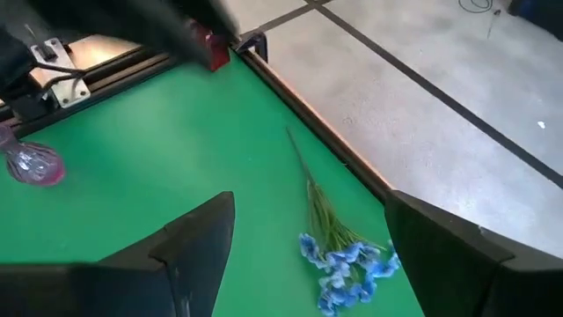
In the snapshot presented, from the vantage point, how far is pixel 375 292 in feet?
1.233

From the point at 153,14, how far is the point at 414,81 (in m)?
1.845

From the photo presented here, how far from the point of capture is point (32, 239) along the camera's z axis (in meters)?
0.400

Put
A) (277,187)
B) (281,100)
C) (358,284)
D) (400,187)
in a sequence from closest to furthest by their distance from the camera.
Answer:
1. (358,284)
2. (277,187)
3. (281,100)
4. (400,187)

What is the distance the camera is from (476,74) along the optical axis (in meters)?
1.774

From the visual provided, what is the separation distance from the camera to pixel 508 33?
6.487 feet

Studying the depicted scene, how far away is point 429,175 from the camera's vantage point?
140.5cm

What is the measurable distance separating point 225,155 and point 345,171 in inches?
7.81

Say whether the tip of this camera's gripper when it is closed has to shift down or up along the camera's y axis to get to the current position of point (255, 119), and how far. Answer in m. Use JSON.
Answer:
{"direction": "up", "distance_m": 0.085}

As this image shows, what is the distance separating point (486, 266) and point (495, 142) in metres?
1.830

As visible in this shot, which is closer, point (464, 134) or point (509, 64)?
point (464, 134)

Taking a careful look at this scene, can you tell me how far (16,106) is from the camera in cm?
45.1

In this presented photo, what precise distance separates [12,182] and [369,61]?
70.72 inches

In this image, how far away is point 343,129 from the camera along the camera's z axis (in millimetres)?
1533

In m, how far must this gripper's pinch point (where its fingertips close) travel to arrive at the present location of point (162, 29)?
0.123

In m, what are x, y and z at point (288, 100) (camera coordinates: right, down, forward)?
(0.014, -0.102, 0.528)

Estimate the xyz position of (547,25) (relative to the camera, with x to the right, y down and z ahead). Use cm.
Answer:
(185.7, -91.0, 197.9)

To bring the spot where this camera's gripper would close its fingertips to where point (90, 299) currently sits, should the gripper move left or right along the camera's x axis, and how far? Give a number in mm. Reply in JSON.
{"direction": "left", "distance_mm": 36}

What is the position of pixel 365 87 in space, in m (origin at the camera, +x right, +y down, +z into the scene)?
(0.504, -0.406, 1.691)

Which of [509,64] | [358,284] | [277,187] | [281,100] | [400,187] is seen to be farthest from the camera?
[509,64]

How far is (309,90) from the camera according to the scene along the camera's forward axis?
167.0 centimetres

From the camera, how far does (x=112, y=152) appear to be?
47.5cm

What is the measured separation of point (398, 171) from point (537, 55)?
1.417 metres

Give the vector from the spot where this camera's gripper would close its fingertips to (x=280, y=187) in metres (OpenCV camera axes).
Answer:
(-0.011, 0.031, 0.341)

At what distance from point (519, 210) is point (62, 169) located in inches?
67.60

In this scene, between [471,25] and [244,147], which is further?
[471,25]

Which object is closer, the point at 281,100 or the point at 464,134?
the point at 281,100
